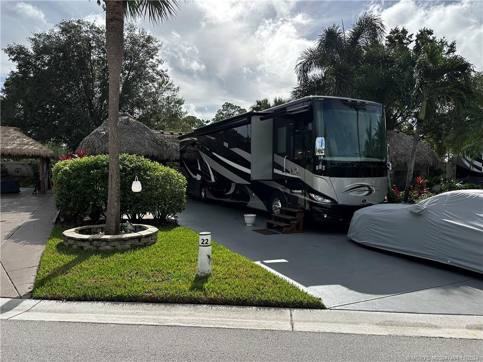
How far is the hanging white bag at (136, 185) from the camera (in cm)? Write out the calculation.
Edge pixels: (136, 175), (138, 192)
True span ≈ 36.4 cm
Span in the image = √((138 - 136)² + (192 - 175)²) = 17 px
Focal length ≈ 350 px
Depth = focal length · true span / span in the image = 350 · 36.4 / 17 = 749.4 cm
